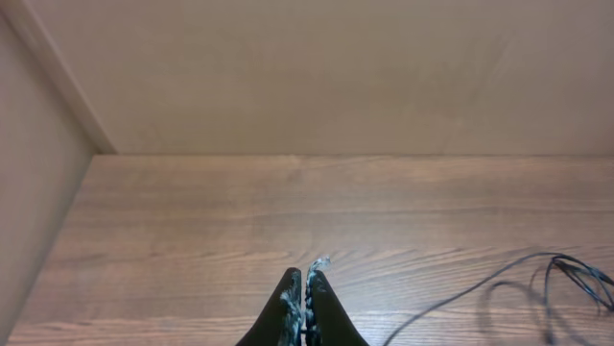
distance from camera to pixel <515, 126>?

Its depth is about 29.2 inches.

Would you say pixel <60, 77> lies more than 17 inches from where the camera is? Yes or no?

yes

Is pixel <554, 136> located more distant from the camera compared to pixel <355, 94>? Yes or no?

yes

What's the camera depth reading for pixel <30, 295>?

Estimated at 22.2 inches.

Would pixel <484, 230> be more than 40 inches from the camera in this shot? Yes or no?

no

